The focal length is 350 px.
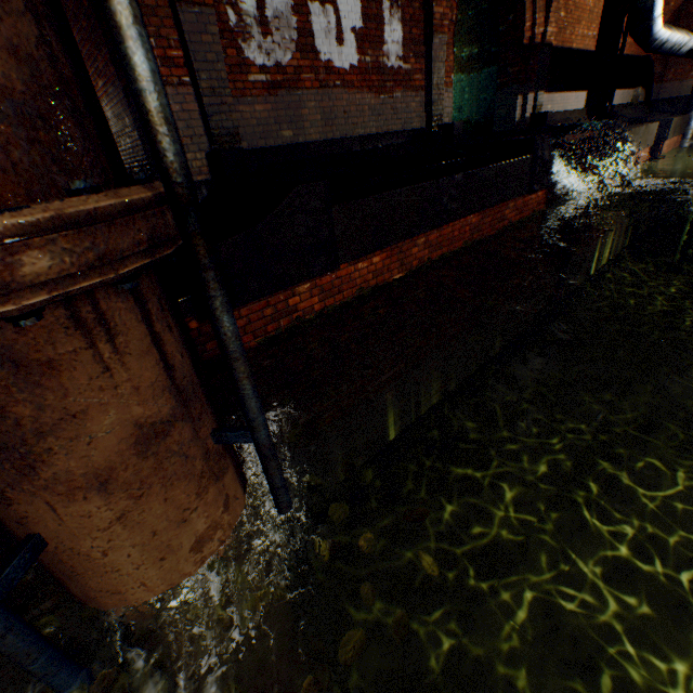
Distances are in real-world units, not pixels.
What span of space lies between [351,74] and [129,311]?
6.80 metres

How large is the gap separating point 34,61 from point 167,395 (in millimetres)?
1112

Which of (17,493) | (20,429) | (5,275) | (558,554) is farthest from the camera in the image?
(558,554)

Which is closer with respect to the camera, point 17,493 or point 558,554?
point 17,493

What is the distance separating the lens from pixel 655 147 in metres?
12.5

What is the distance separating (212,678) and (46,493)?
1793 mm

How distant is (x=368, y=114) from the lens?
6.61m

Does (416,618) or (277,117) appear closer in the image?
(416,618)

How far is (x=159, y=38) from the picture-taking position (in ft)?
13.7

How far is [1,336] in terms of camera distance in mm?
1009

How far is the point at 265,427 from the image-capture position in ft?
5.50

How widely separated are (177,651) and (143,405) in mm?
1584

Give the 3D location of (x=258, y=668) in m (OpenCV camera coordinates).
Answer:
(-0.61, 2.21, 2.38)

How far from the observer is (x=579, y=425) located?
7305 millimetres

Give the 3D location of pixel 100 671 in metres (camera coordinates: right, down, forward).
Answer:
(-2.74, 3.62, 3.85)

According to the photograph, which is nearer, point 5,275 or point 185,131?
point 5,275

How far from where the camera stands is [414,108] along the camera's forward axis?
732 cm

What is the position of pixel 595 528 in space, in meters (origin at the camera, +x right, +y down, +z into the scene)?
(4.05, 2.98, 5.65)

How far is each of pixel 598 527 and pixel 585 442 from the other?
1.76 m

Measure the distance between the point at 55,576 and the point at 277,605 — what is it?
1.48 m

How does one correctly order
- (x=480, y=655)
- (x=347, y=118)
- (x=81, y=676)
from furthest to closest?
(x=347, y=118)
(x=480, y=655)
(x=81, y=676)

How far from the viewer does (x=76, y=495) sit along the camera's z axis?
130 cm

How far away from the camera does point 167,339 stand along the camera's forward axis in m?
1.43
